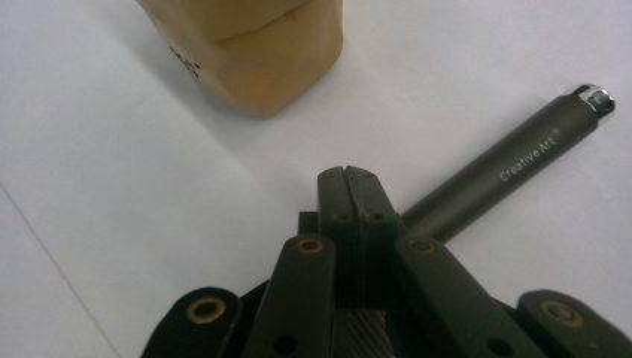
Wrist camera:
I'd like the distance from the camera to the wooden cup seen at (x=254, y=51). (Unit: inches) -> Roughly 4.1 in from the viewpoint.
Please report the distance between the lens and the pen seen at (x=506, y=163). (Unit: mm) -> Around 120 mm.
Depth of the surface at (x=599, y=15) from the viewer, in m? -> The surface at (x=599, y=15) sits about 0.150 m away.
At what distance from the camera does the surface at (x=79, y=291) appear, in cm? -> About 14.1 cm from the camera.
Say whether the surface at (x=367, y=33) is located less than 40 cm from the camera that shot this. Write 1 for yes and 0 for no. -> 1
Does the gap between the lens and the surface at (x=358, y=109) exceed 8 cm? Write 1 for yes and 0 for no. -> 1
